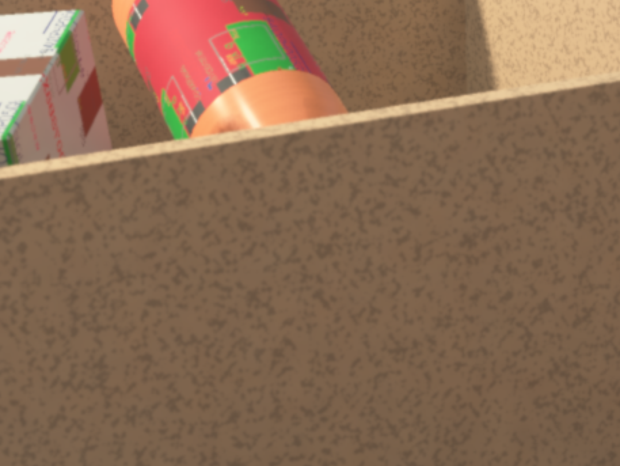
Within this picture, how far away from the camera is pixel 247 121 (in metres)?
0.469

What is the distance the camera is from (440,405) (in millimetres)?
386

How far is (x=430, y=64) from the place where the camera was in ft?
2.112

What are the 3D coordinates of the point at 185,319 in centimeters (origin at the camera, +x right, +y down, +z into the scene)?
(-2.7, 1.9, 35.4)

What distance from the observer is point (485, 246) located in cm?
37.8

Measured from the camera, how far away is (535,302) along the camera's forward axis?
0.387 meters

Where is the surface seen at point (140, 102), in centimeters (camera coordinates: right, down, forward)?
(-6.3, -4.8, 60.3)

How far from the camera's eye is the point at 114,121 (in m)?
0.601

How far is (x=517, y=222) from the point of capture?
1.244 ft

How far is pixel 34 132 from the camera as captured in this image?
1.355 ft

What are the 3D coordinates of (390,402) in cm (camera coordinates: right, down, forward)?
(1.9, 4.0, 38.0)

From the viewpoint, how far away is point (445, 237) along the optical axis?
0.373 meters
